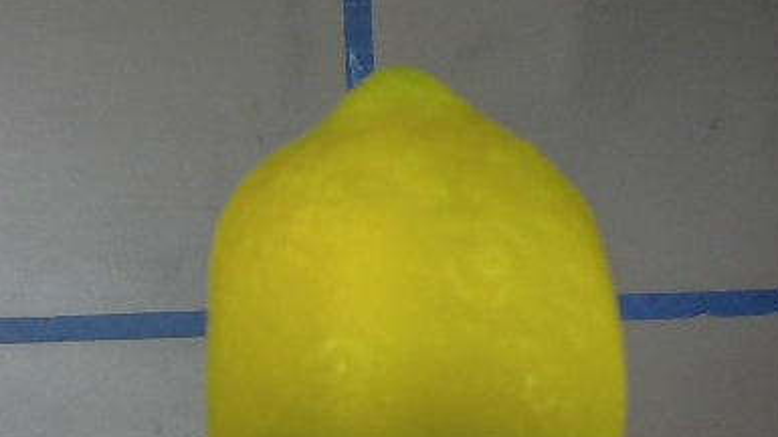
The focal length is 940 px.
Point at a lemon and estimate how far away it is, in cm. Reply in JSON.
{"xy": [421, 369], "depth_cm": 11.8}
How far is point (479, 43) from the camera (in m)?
0.330
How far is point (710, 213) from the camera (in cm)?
34.0
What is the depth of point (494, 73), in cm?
33.2
